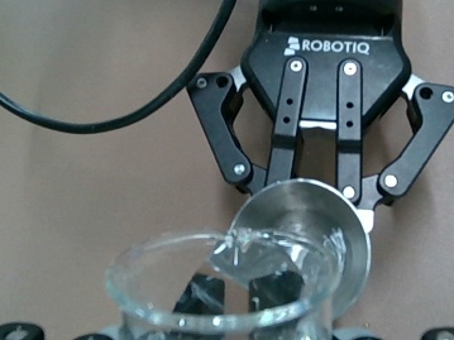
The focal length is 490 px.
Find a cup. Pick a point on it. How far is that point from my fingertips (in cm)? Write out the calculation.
Where the fingertips would meet: at (246, 304), depth: about 16.4 cm
Cup: at (227, 331), depth: about 10.0 cm
Forward = object depth - fingertip depth = 10.0 - 16.4 = -6.4 cm
Right of the fingertips: about 0.0 cm
Down from the fingertips: about -1.7 cm
Straight-line distance = sqrt(forward^2 + right^2 + down^2) = sqrt((-6.4)^2 + 0.0^2 + (-1.7)^2) = 6.6 cm
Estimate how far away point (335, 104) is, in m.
0.206
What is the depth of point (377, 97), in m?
0.205
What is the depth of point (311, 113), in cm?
20.6
